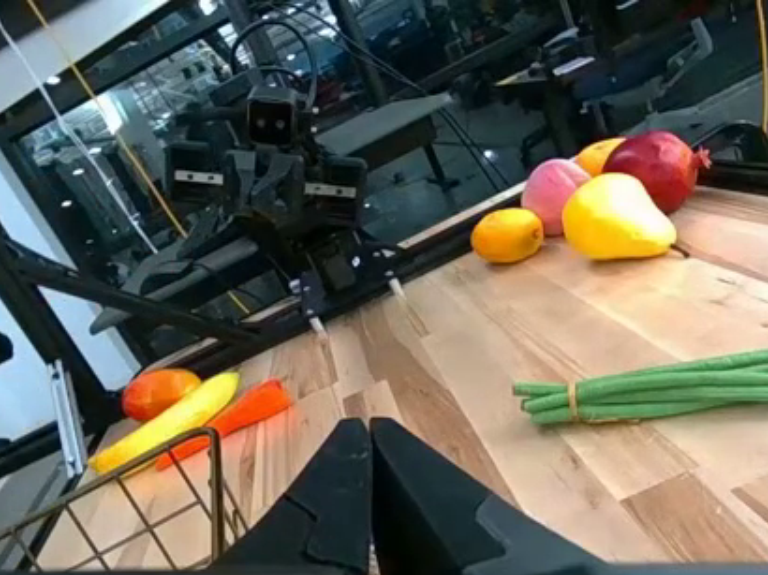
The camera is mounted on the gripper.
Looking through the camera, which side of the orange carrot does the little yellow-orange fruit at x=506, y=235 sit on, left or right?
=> right
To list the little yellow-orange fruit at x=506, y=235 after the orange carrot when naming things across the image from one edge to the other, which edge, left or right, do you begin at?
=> left
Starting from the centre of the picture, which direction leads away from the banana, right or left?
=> right
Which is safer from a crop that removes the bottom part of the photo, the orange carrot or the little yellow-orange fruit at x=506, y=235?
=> the little yellow-orange fruit
